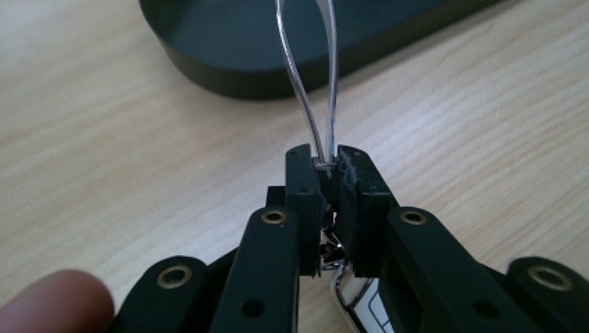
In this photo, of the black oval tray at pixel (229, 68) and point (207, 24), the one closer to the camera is the black oval tray at pixel (229, 68).
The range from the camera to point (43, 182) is 17 centimetres.
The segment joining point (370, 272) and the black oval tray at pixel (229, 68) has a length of 12 centimetres.
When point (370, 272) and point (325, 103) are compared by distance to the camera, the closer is point (370, 272).
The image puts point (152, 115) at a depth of 18 centimetres.
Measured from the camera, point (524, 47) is 19 centimetres away.
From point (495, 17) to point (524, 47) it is 3 centimetres.
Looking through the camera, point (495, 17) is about 19 centimetres away.
